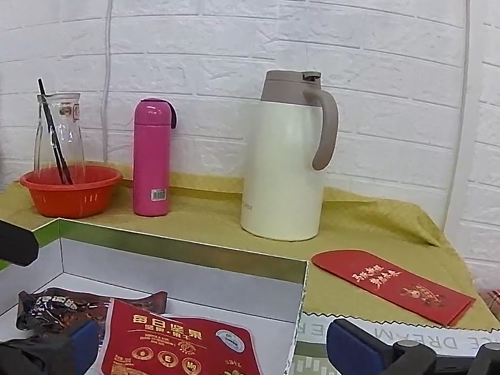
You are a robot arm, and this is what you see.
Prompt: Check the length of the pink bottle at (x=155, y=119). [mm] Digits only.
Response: 198

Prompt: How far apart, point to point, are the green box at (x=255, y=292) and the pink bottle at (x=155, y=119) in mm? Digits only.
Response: 374

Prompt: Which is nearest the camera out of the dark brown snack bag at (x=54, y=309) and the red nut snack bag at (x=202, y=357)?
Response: red nut snack bag

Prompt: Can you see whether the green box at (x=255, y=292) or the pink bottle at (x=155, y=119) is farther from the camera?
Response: pink bottle

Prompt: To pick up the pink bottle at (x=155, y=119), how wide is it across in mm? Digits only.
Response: 61

